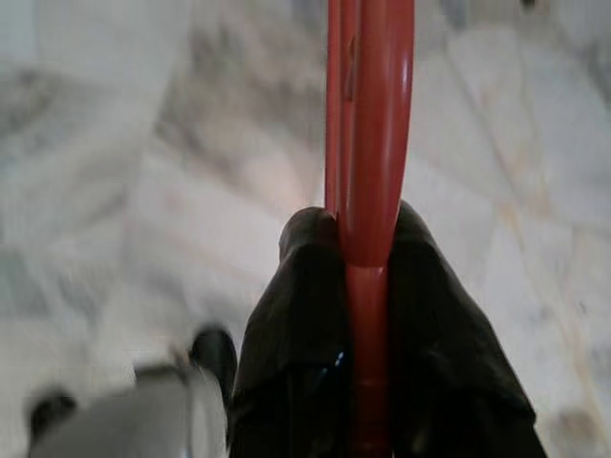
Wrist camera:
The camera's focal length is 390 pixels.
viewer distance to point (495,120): 76 cm
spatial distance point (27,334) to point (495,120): 92 cm
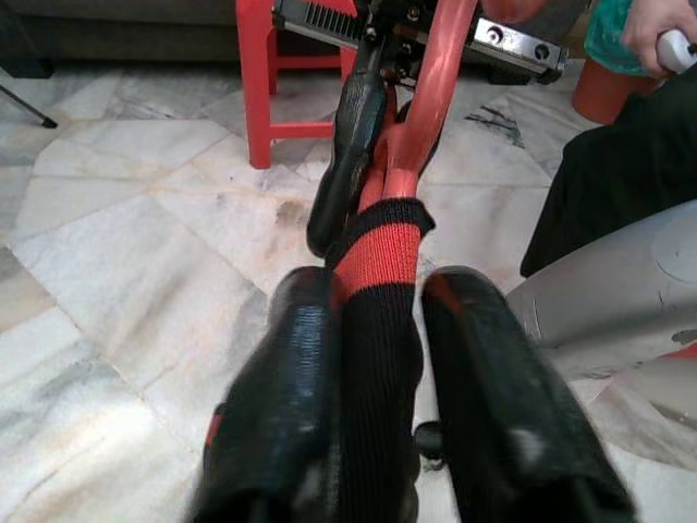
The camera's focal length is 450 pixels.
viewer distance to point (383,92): 16 cm
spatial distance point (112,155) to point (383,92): 128 cm
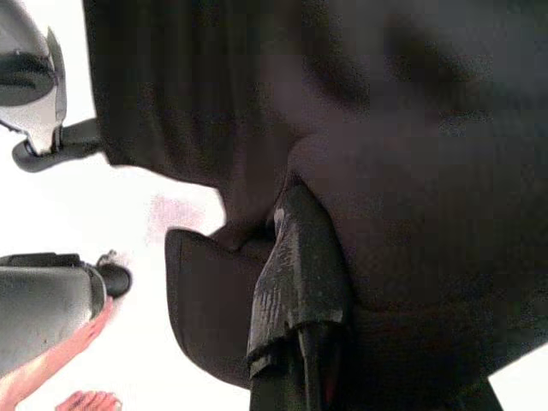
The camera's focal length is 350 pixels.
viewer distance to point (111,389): 63 cm
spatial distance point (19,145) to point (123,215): 20 cm
